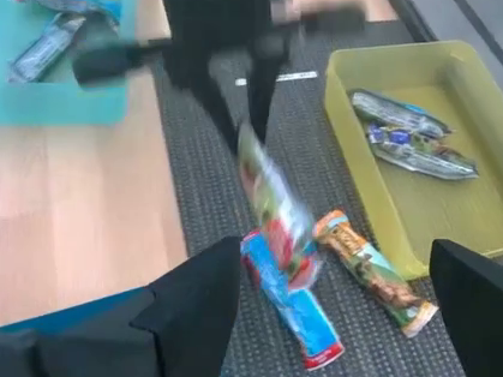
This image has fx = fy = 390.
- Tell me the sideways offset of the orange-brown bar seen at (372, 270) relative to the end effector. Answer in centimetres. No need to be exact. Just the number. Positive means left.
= -6
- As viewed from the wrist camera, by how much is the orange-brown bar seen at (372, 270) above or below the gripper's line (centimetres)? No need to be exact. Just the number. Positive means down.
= 14
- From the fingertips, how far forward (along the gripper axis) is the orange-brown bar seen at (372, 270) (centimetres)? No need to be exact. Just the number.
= 21
